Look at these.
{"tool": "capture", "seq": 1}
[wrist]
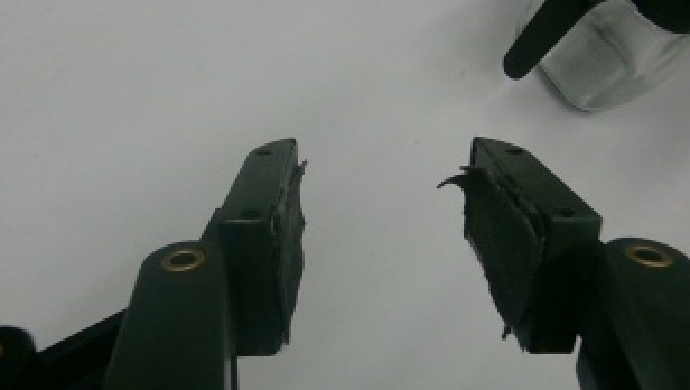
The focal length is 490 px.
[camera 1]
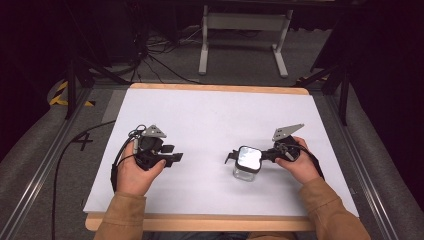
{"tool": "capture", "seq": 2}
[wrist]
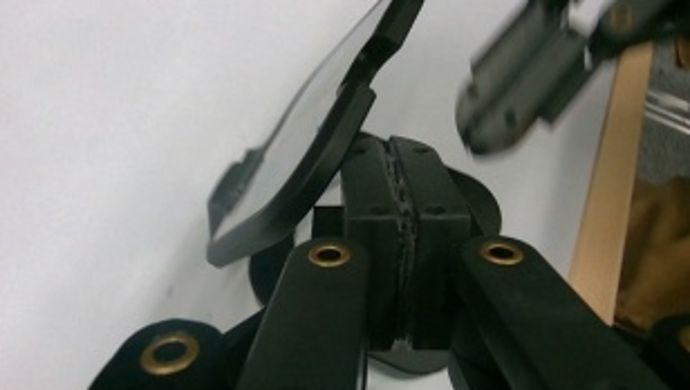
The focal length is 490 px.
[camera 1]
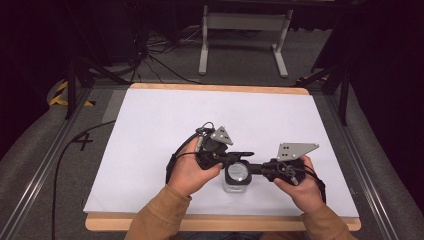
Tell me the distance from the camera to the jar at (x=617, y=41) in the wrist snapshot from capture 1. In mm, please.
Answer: 237
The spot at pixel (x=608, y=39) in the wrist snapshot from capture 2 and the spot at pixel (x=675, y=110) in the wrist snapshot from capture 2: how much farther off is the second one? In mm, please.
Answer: 940
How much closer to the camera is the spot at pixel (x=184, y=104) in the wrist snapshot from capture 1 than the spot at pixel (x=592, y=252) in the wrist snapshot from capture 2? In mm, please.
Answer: 37
